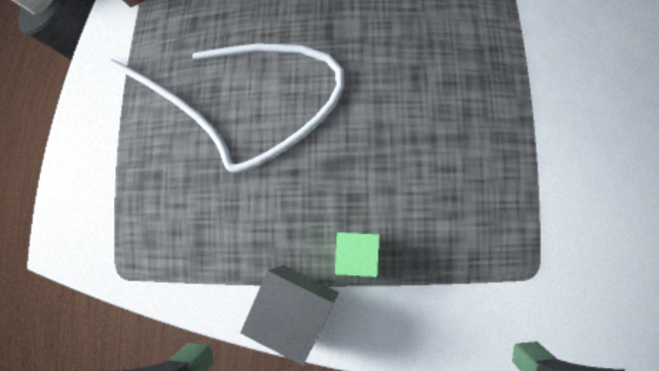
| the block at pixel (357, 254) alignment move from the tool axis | left by 0.003 m; up by 0.017 m |
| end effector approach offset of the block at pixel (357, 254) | 0.133 m |
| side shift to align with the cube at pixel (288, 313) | left by 0.047 m |
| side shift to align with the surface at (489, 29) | right by 0.107 m |
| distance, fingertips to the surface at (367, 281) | 0.159 m |
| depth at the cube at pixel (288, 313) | 0.244 m |
